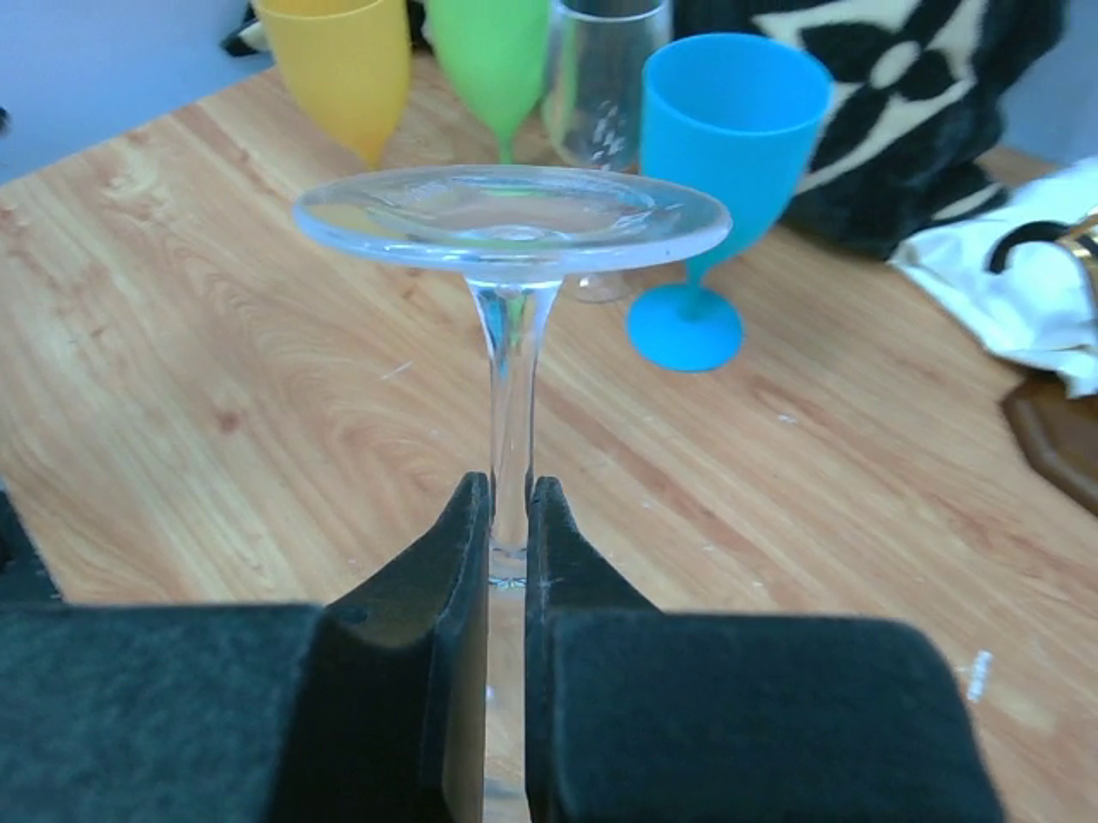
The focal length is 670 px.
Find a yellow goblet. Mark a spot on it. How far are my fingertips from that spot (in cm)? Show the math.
Where the fingertips would meet: at (515, 495), depth ≈ 14.9 cm
Yellow goblet: at (340, 52), depth ≈ 35.9 cm
Forward = object depth - fingertip depth = 35.9 - 14.9 = 21.0 cm
Right of the fingertips ≈ -10.4 cm
Down from the fingertips ≈ -21.2 cm
Total distance = sqrt(forward^2 + right^2 + down^2) = sqrt(21.0^2 + (-10.4)^2 + (-21.2)^2) = 31.6 cm
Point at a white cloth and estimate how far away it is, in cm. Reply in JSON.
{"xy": [1031, 312], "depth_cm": 40.3}
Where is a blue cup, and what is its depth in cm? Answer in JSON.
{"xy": [738, 103], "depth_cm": 33.7}
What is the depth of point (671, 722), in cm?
3.1
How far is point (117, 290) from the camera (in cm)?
46.4
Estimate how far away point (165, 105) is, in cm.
64.0
